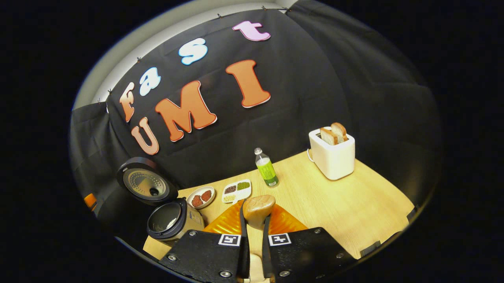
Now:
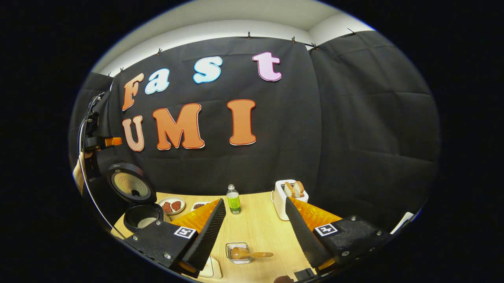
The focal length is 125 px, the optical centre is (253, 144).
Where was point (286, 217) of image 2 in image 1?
[335, 175]
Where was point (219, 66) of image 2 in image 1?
[203, 44]
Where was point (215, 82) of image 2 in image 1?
[205, 57]
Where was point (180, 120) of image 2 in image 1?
[183, 102]
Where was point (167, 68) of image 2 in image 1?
[153, 66]
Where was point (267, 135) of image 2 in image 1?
[281, 88]
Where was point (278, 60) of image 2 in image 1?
[260, 24]
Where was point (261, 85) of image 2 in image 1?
[253, 46]
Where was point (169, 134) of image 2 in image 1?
[177, 121]
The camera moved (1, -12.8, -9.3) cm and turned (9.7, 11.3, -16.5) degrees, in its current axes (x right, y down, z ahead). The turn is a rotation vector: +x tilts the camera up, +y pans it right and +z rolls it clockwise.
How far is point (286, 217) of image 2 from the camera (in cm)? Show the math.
Same point in image 1: (335, 175)
Lens distortion: too large to triangulate
Estimated depth ~ 46.5 cm
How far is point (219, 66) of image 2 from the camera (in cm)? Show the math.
Same point in image 1: (203, 44)
Lens distortion: too large to triangulate
Estimated depth ~ 65.5 cm
